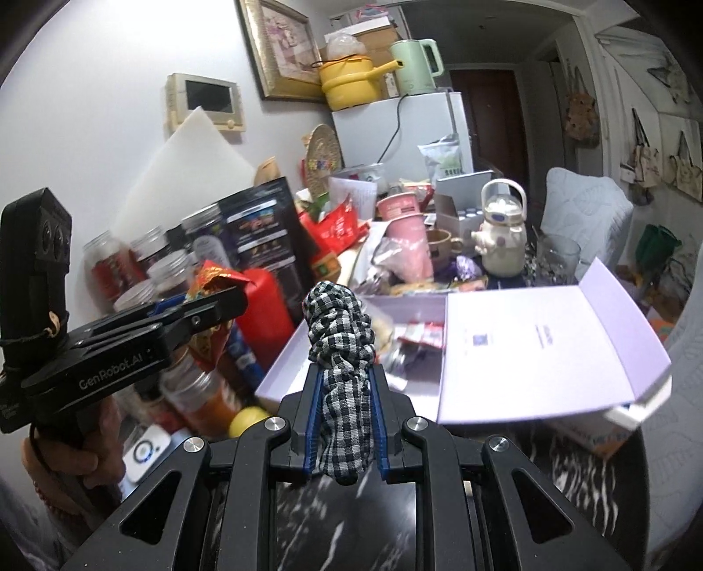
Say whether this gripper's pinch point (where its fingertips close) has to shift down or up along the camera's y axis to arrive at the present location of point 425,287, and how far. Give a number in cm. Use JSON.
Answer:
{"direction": "up", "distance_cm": 5.6}

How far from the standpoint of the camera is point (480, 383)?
244mm

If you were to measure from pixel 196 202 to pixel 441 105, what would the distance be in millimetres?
870

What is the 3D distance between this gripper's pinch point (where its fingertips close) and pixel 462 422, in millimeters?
160

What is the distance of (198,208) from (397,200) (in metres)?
0.398

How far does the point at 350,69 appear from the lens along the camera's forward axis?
2.366ft

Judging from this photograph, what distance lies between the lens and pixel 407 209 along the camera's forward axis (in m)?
0.478

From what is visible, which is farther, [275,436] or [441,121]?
[441,121]

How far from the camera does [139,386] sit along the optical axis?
286 millimetres

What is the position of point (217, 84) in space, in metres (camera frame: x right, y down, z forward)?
(-0.314, -0.523, 0.447)

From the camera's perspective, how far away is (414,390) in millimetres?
331

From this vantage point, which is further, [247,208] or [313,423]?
[247,208]

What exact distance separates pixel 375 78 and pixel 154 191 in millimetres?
868

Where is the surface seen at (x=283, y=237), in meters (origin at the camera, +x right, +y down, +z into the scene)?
(-0.104, -0.104, 0.435)

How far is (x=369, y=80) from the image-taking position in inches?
29.93

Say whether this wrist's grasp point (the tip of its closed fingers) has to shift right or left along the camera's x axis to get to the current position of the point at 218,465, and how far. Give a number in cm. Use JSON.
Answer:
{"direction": "left", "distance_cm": 3.7}

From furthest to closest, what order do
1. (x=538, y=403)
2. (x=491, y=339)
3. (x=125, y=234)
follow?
1. (x=125, y=234)
2. (x=491, y=339)
3. (x=538, y=403)

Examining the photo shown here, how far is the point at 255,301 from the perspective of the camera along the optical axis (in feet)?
1.177

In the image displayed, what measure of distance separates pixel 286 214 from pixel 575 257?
0.498 metres

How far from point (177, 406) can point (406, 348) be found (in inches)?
12.08

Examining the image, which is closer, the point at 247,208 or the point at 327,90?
the point at 247,208

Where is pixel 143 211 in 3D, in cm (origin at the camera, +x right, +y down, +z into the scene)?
(-35.9, -15.5, 36.2)

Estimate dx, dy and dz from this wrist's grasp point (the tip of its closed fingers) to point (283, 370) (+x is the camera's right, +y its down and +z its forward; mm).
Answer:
(-91, 66, 242)

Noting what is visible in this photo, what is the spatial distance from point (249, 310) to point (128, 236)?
0.262 meters

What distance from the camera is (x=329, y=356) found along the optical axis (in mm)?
116

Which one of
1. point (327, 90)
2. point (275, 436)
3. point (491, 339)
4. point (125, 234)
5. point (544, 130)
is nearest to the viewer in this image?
point (275, 436)

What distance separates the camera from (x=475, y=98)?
2538 mm
